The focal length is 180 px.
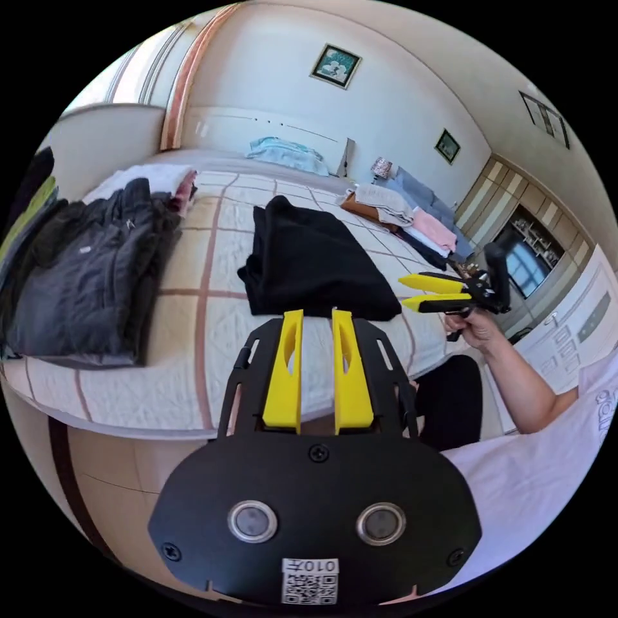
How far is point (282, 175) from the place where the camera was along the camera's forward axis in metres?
0.860

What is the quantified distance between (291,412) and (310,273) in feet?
0.780

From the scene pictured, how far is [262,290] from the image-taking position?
23.0 cm

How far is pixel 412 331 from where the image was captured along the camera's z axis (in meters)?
0.333

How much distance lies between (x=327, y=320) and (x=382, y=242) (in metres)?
0.482

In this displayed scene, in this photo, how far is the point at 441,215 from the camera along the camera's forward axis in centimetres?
225.6

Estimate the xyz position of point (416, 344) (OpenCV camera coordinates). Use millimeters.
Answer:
(213, 59, 325)

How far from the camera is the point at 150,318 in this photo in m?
0.168

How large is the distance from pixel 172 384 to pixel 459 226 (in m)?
4.377

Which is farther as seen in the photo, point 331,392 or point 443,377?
point 443,377

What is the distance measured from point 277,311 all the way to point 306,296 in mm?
45

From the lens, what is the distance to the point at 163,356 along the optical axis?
0.513 ft

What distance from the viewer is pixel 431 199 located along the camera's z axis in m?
2.084

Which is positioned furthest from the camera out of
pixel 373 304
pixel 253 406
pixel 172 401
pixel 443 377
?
pixel 443 377

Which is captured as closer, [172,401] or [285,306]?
[172,401]

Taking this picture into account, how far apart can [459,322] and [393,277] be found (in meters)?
0.222

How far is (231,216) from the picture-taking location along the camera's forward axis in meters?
0.367

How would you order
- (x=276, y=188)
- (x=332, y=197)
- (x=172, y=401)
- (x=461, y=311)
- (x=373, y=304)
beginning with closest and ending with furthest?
(x=172, y=401) < (x=461, y=311) < (x=373, y=304) < (x=276, y=188) < (x=332, y=197)

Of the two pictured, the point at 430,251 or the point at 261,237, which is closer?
the point at 261,237

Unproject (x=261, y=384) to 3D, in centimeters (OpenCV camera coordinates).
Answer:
(-2.1, 3.0, 7.4)

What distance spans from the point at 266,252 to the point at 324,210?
0.470 meters

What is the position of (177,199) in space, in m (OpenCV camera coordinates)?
(-0.255, -0.223, 0.246)

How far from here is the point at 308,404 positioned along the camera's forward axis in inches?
8.94
